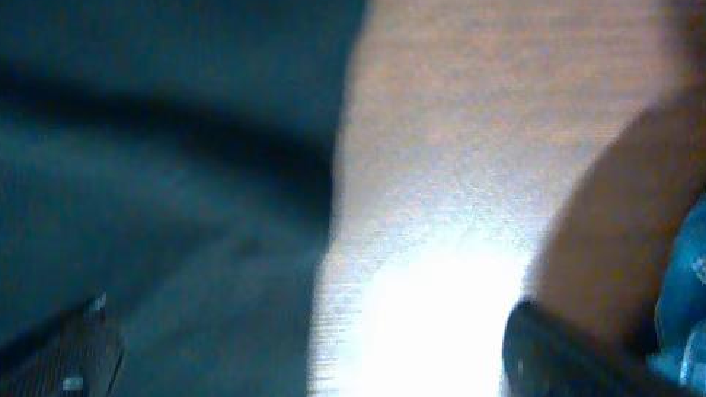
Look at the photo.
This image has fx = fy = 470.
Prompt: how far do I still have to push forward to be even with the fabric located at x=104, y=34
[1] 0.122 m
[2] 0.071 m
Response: [1]

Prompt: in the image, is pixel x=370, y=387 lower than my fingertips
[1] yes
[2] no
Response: [1]

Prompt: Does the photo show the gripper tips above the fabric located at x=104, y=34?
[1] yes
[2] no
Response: [2]

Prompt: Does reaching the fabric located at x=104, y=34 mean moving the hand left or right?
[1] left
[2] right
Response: [1]

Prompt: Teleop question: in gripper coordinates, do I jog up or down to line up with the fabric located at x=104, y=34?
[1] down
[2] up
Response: [2]

